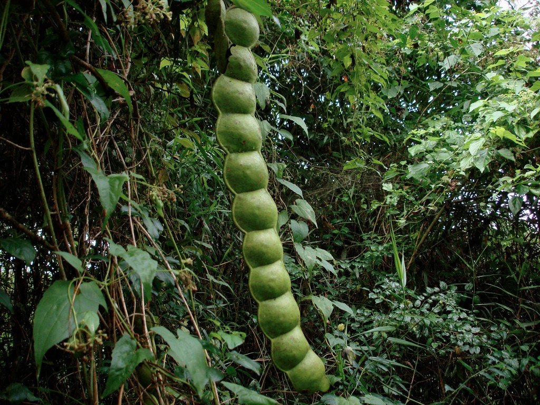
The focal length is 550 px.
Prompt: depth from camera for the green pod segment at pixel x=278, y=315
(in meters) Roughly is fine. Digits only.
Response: 1.09

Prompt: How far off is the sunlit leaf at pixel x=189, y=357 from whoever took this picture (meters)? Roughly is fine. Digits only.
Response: 0.87

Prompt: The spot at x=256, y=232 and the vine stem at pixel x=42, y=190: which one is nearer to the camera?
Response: vine stem at pixel x=42, y=190

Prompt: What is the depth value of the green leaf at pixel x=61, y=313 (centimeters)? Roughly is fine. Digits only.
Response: 83

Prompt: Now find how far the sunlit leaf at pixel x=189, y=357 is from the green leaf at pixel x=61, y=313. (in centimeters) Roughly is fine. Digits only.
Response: 21

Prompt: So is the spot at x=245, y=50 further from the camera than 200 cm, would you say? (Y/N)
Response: N

